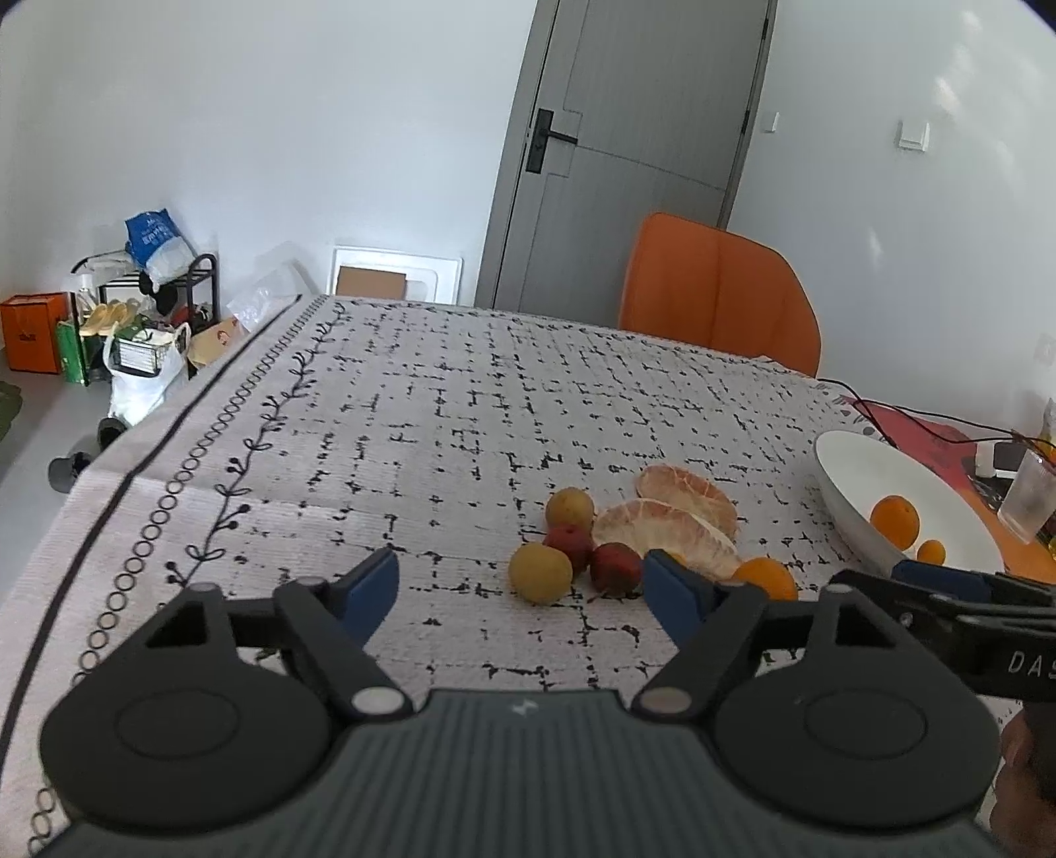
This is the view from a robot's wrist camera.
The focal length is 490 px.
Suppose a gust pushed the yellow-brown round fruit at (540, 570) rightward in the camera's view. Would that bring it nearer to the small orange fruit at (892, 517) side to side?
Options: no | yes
yes
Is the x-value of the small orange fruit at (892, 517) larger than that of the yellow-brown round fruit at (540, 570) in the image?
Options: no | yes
yes
